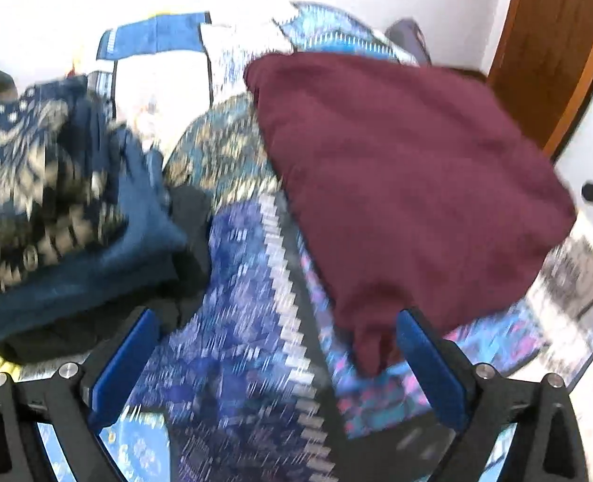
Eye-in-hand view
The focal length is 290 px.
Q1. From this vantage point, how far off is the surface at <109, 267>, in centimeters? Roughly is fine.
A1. 15 centimeters or so.

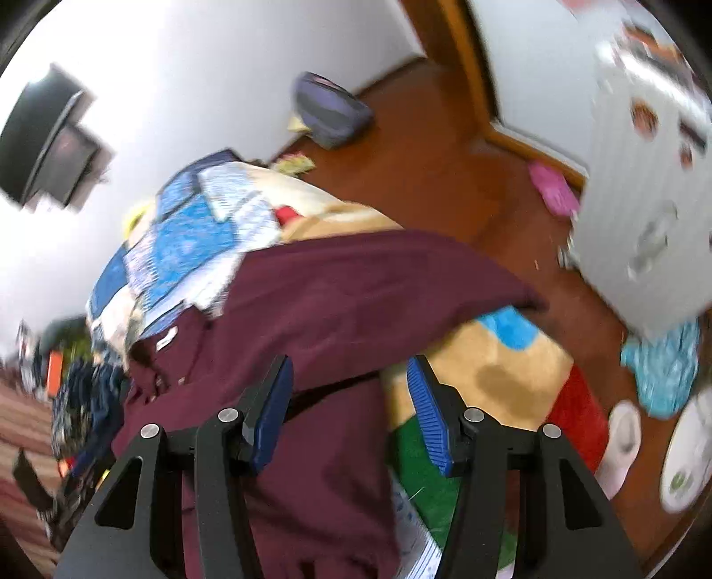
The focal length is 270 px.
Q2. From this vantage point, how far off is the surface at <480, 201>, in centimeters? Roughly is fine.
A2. 79 centimeters or so.

